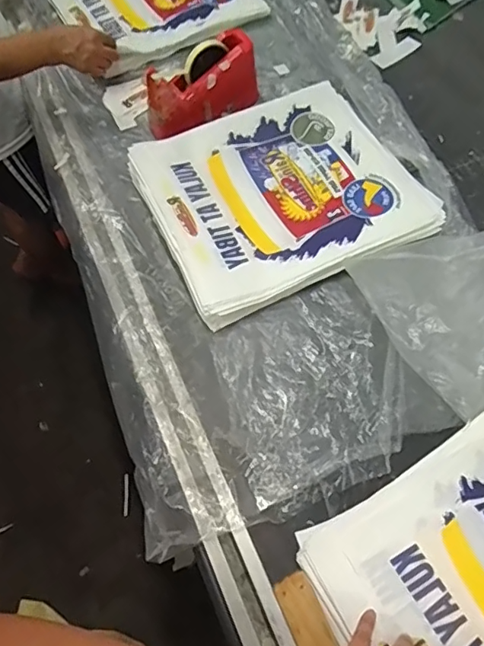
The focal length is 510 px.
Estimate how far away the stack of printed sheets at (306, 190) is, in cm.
80.1
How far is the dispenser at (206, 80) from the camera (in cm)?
85.4
